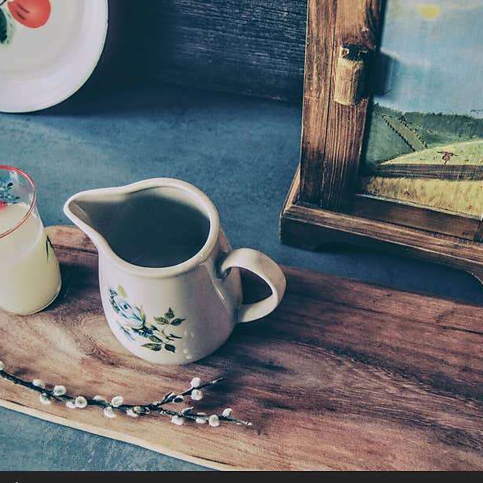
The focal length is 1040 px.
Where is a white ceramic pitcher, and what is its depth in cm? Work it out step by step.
Pixel: (169, 268)
Endpoints: (95, 191), (230, 332)
Size in the image = √((230 − 95)² + (332 − 191)²) = 195 px
Physical size ≈ 11.1 cm
Depth = focal length × physical size ÷ size in the image = 1040 × 11.1 ÷ 195 = 59.2 cm
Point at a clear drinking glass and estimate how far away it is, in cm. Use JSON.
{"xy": [2, 237], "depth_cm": 59.9}
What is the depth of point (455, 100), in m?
0.61
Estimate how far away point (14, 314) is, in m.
0.65
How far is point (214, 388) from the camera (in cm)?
61.3
